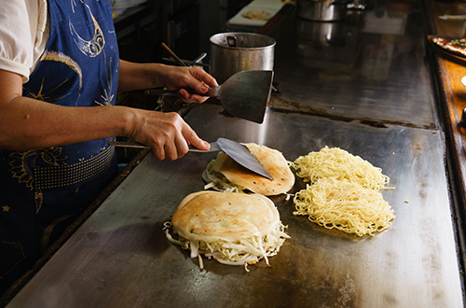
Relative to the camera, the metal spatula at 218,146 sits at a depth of 40.5 inches.
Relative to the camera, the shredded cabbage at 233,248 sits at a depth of 35.0 inches.
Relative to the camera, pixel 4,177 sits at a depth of 40.0 inches.
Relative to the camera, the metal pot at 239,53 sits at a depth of 51.0 inches.
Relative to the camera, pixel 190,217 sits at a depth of 36.4 inches.
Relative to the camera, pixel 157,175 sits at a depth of 41.5 inches.
